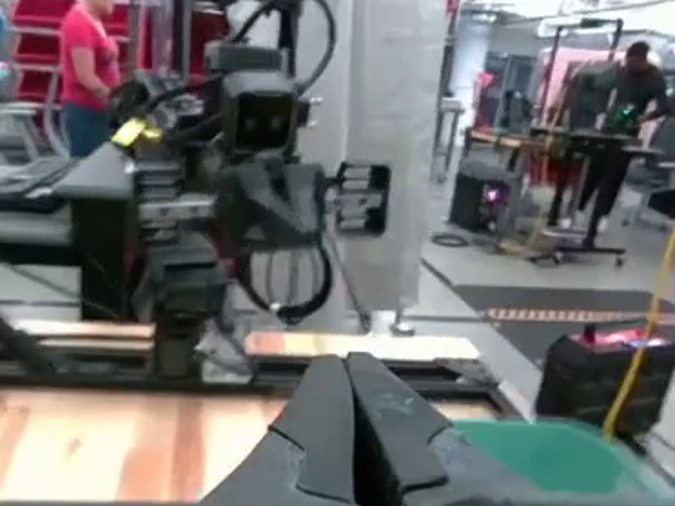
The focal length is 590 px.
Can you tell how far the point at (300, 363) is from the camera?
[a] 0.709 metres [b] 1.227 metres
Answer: a
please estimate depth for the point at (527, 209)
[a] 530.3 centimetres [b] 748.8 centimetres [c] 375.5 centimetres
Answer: a
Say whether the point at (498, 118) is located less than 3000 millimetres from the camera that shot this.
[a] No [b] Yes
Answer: a
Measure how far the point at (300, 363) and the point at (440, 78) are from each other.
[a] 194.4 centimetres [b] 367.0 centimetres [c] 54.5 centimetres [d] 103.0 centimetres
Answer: a
